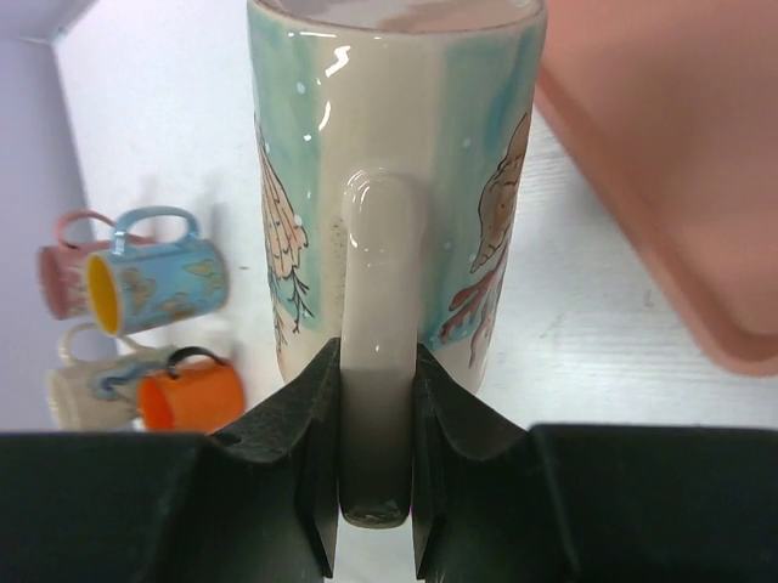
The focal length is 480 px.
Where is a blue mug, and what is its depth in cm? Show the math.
Position in the image: (161, 284)
Endpoints: (88, 284), (216, 249)
Span in the image = √((216 − 88)² + (284 − 249)²) = 133 px
Physical span ≈ 13.1 cm
Distance = focal length × physical span / span in the image = 480 × 13.1 / 133 = 47.3 cm
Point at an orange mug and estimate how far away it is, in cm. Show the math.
Position in the image: (198, 395)
Endpoints: (139, 386), (242, 392)
Span in the image = √((242 − 139)² + (392 − 386)²) = 103 px
Physical span ≈ 10.9 cm
Distance = focal length × physical span / span in the image = 480 × 10.9 / 103 = 50.8 cm
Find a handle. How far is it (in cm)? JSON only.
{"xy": [128, 219], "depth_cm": 44.6}
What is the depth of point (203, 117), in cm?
49.6
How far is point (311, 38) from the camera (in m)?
0.098
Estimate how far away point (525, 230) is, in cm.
29.6
